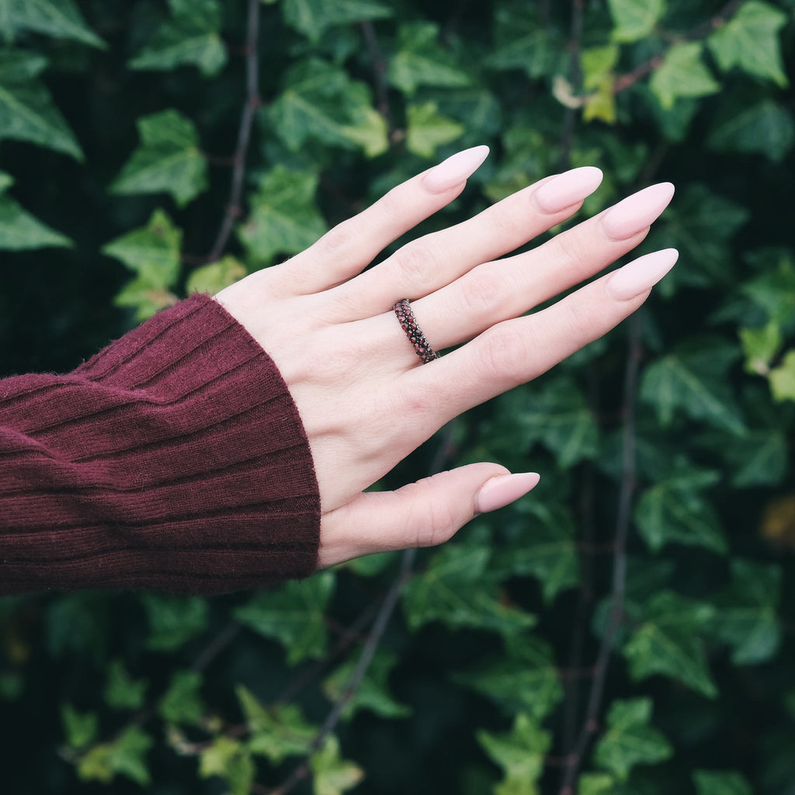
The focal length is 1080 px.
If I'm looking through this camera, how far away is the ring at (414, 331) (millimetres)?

approx. 316 millimetres

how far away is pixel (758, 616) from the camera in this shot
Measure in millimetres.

approx. 391 millimetres

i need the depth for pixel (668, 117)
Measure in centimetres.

approx. 37.0 centimetres

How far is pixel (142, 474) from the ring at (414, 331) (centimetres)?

approx. 8.8 centimetres

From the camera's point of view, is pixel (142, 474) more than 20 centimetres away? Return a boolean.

true

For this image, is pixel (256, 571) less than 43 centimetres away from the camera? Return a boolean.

true

